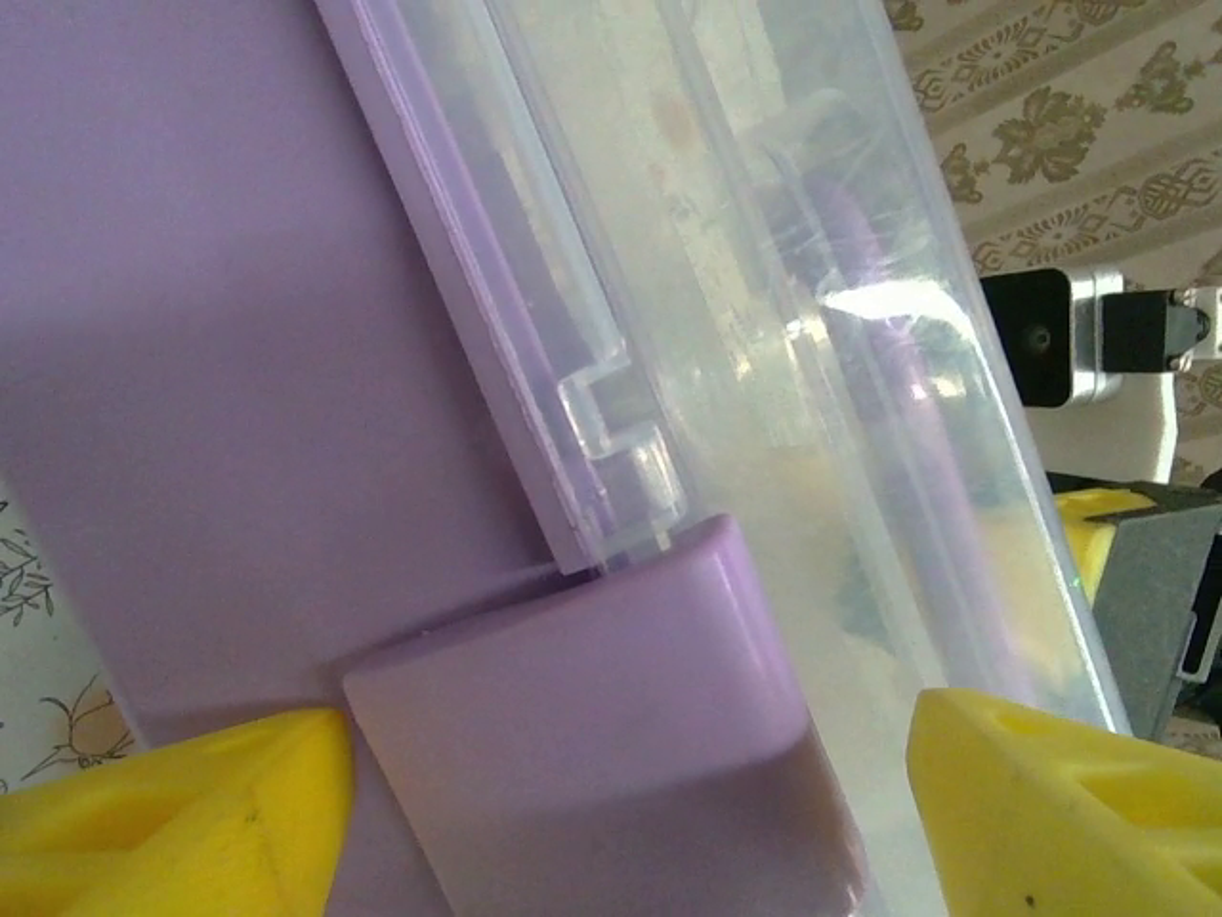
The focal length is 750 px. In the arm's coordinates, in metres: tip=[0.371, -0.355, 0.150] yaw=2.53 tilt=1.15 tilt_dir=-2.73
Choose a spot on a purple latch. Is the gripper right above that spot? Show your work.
Purple latch: pixel (575, 726)
Where the gripper would land: (631, 732)
Error right in the image ~ -0.012 m
Error up in the image ~ -0.001 m
Image right, in the arm's axes = (cos(yaw), sin(yaw)) = (cos(2.53), sin(2.53)) = (-0.819, 0.574)
Image up, in the arm's axes = (-sin(yaw), cos(yaw)) = (-0.574, -0.819)
Move = error right * image right + error up * image up = -0.012 * (-0.819, 0.574) + (-0.001) * (-0.574, -0.819) = (0.010, -0.006) m
Goal = tip + move = (0.371, -0.355) + (0.010, -0.006) = (0.381, -0.361) m
Length of the move = sqrt(0.010**2 + (-0.006)**2) = 0.012 m
Lined up (within 0.02 m)? 0.012 < 0.02, so yes
